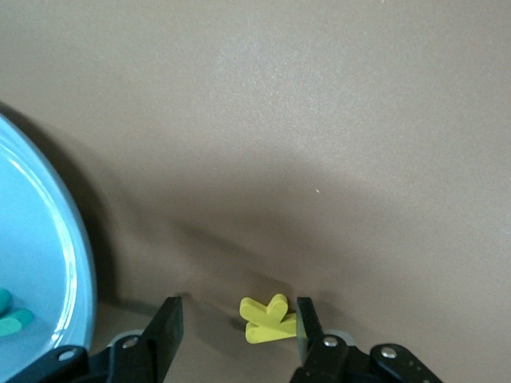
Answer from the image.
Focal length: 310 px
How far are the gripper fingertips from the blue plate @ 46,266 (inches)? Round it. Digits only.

4

